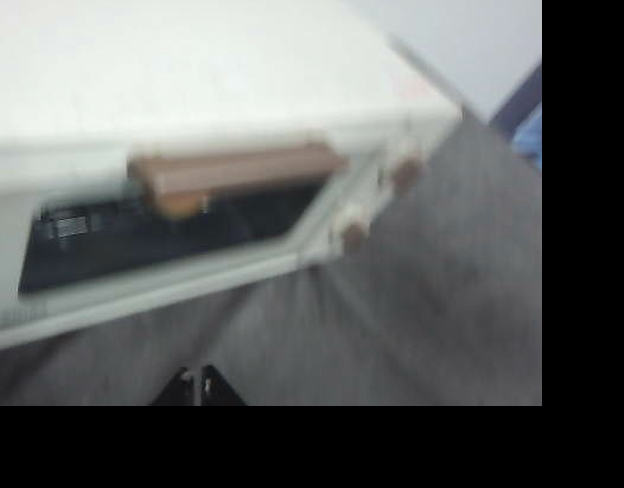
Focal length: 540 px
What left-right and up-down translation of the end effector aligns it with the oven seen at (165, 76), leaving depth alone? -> Left by 17 mm, up by 60 mm
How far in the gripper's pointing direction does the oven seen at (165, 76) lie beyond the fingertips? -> Approximately 181 mm
